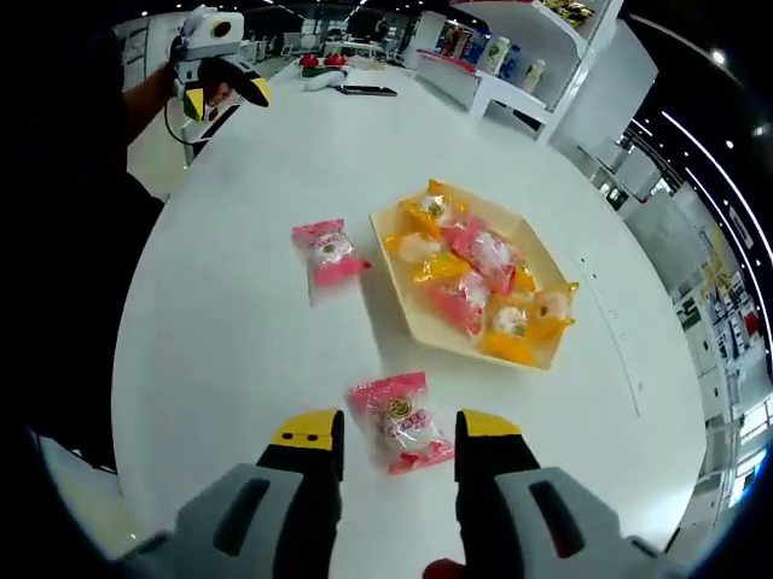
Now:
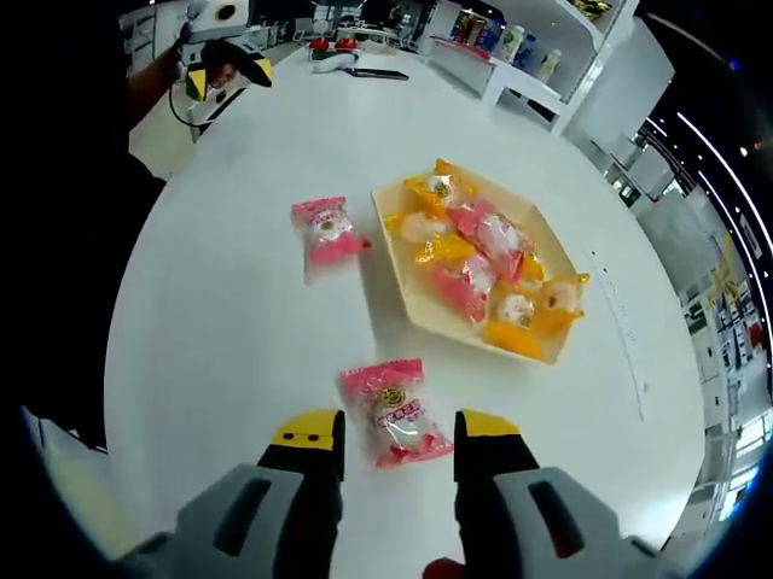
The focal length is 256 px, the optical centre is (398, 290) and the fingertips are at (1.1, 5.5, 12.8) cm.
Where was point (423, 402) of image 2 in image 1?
[428, 412]
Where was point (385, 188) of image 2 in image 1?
[383, 211]
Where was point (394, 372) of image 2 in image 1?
[399, 385]
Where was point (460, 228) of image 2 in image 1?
[455, 247]
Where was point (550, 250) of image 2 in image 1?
[540, 261]
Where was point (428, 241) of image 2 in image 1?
[425, 261]
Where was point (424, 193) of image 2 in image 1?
[419, 213]
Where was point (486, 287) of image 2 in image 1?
[481, 302]
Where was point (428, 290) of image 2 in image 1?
[426, 306]
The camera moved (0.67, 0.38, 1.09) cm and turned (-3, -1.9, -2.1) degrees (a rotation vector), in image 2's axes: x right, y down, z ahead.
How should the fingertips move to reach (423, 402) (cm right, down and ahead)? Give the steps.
Same point in image 1: (428, 412)
Lens distortion: small
Without the rotation = (428, 412) rotated by (3, 1.9, 2.1) degrees = (432, 398)
Shift in x = 432 - 423 = 9 px, too small to triangulate
Depth by eye ≈ 15.6 cm
Right of the camera ≈ 1.6 cm
Down from the camera ≈ 7.4 cm
From the fingertips = (right, down, depth) - fingertips = (1.6, 7.4, 15.6) - (1.1, 5.5, 12.8) = (0.5, 1.9, 2.8) cm
Between the fingers? no
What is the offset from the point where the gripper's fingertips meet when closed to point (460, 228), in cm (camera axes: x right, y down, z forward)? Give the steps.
Same point in image 1: (455, 247)
Lens distortion: small
Without the rotation = (455, 247) rotated by (3, 1.9, 2.1) degrees = (466, 235)
Shift in y = 235 - 228 = 7 px, too small to triangulate
Depth by eye ≈ 19.7 cm
Right of the camera ≈ 5.0 cm
Down from the camera ≈ -5.0 cm
From the fingertips = (right, down, depth) - fingertips = (5.0, -5.0, 19.7) - (1.1, 5.5, 12.8) = (3.9, -10.5, 6.9) cm
Between the fingers? no
